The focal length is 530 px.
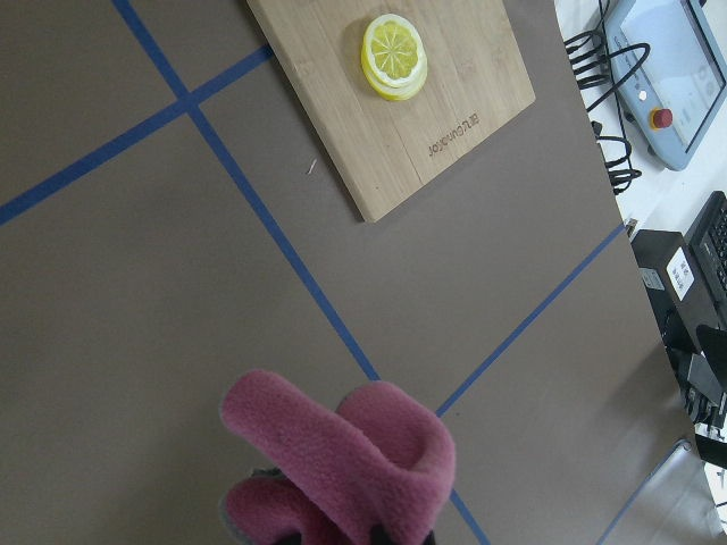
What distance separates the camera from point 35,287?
1.193 feet

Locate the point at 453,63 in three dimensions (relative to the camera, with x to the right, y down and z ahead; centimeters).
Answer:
(8.5, -20.1, 49.8)

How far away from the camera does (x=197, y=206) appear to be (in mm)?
411

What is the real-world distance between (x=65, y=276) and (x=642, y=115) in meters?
0.803

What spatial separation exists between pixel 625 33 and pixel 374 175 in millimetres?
531

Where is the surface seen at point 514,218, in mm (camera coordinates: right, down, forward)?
(167, -63, 588)

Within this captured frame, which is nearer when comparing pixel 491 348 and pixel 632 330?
pixel 491 348

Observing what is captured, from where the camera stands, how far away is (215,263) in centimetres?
42.5

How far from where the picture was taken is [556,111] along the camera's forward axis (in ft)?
1.963

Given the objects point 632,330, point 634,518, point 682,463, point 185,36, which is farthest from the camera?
point 682,463

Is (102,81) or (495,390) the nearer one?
(102,81)

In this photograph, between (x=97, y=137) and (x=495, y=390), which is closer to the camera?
(x=97, y=137)

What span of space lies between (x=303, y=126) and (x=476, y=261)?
238 mm

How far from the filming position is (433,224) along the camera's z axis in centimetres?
53.2

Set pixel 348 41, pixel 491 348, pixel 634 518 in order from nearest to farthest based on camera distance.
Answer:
pixel 348 41, pixel 491 348, pixel 634 518

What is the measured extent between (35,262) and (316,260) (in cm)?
21.3

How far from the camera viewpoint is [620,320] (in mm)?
718

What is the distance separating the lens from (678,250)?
841 millimetres

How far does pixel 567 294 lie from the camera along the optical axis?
653mm

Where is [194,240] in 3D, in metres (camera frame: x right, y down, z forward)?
(-0.133, -0.028, 0.414)

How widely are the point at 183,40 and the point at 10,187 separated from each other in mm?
159

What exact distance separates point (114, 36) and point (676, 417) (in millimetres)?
903

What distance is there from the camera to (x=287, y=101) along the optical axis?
43.7 centimetres
